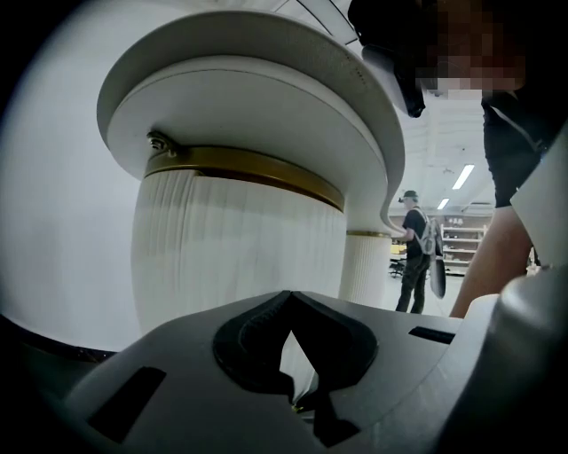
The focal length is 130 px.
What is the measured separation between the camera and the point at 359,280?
668 millimetres

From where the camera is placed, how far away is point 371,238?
65.5 centimetres

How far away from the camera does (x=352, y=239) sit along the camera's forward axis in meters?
0.708

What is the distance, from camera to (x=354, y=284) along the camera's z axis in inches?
26.78

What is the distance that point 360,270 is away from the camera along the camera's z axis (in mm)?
671
